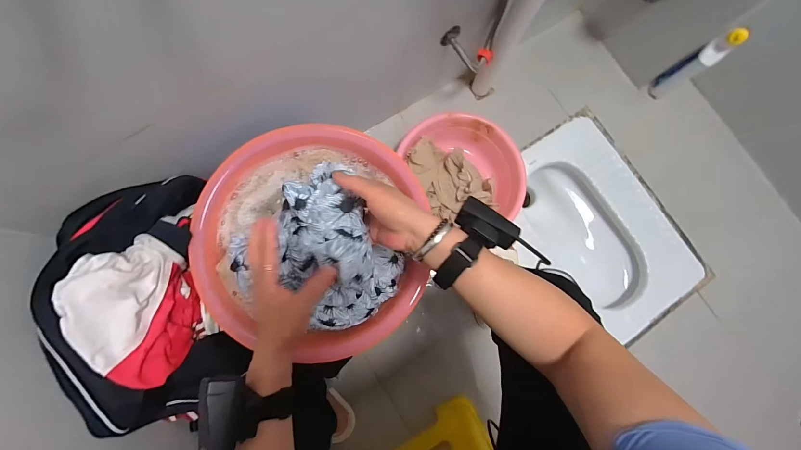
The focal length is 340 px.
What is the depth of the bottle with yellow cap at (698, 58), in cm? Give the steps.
Edges: (647, 92), (749, 30)
Physical size ≈ 28.4 cm
Apparent size = √((749 - 647)² + (92 - 30)²) = 119 px
Depth = focal length × physical size / apparent size = 340 × 28.4 / 119 = 81.1 cm
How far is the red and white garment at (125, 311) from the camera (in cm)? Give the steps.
Edges: (104, 253), (153, 388)
Physical size ≈ 19.0 cm
Apparent size = √((153 - 104)² + (388 - 253)²) = 144 px
Depth = focal length × physical size / apparent size = 340 × 19.0 / 144 = 44.9 cm
